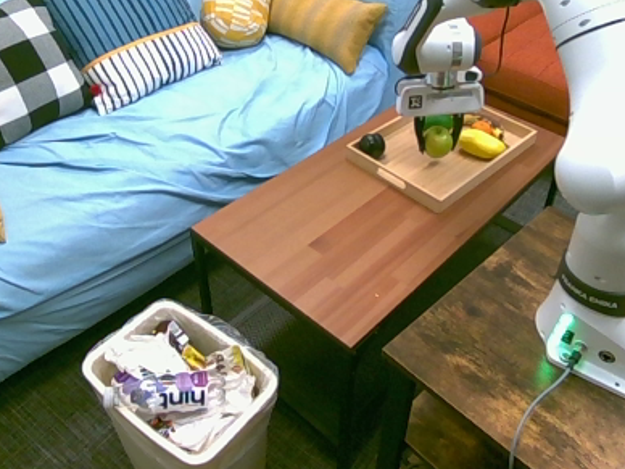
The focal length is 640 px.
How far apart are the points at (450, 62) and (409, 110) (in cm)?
18.9
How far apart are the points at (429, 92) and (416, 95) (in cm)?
3.0
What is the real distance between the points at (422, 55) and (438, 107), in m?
0.217
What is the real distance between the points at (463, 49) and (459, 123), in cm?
25.0
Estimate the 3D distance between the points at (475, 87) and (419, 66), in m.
0.222
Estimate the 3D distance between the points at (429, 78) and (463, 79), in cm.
7.5
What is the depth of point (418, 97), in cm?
143.2
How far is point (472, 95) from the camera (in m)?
1.446
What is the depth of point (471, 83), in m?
1.422
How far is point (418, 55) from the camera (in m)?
1.256
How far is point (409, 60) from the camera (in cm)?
126.6
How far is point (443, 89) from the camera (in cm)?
141.6
